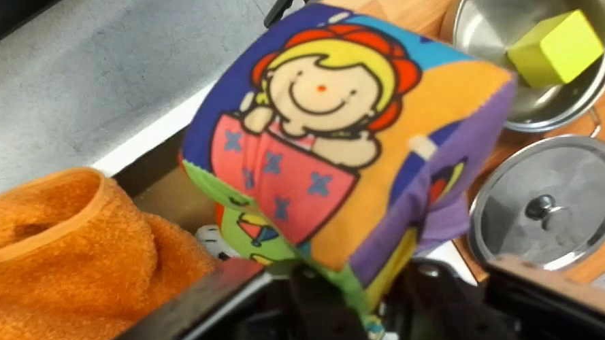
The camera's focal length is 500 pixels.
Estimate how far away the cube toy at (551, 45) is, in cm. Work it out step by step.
Physical size ≈ 3.6 cm
Endpoints: (536, 25), (576, 76)
Size in the image = √((576 − 536)² + (76 − 25)²) = 65 px
Distance from the camera = focal length × physical size / size in the image = 500 × 3.6 / 65 = 27.7 cm
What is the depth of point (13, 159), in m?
1.099
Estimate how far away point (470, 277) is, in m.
0.311
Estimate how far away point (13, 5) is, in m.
1.036
